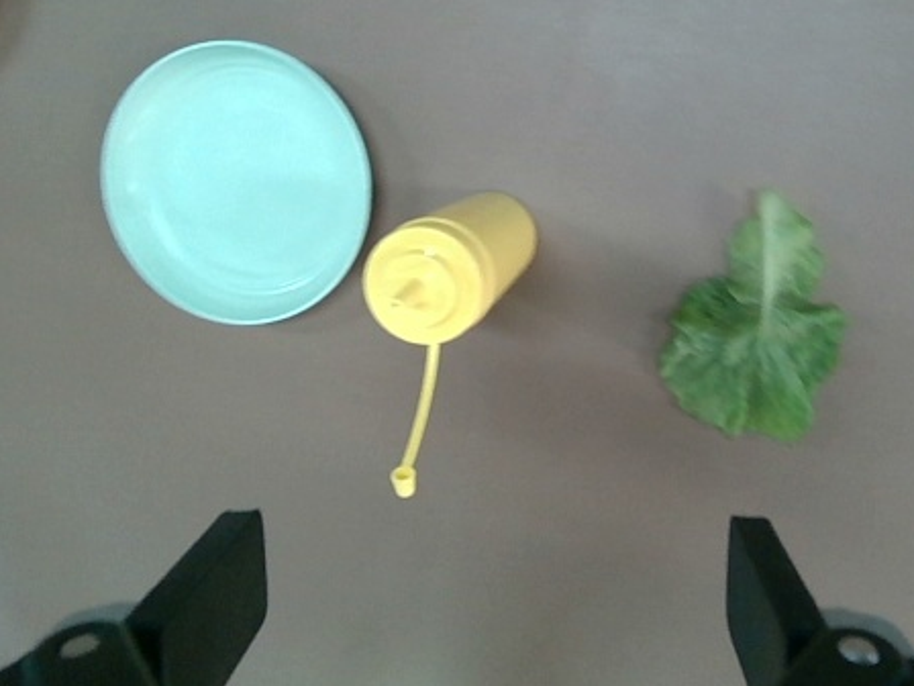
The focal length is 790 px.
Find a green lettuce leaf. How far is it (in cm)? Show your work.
Position in the image: (751, 348)
Endpoints: (704, 419), (821, 262)
Span in pixels = sqrt((821 - 704)**2 + (419 - 262)**2) = 196 px
Actual span ~ 13.4 cm
Distance from the camera = focal length * actual span / span in pixels = 790 * 13.4 / 196 = 54.0 cm
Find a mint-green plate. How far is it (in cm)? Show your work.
Position in the image: (235, 162)
Endpoints: (235, 41), (235, 323)
Span in pixels = 323 - 41 = 282 px
Actual span ~ 19.9 cm
Distance from the camera = focal length * actual span / span in pixels = 790 * 19.9 / 282 = 55.7 cm
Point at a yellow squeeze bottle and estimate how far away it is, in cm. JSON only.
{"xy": [435, 276], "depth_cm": 38.7}
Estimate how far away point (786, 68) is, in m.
0.51
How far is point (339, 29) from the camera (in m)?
0.55
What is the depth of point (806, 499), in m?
0.56
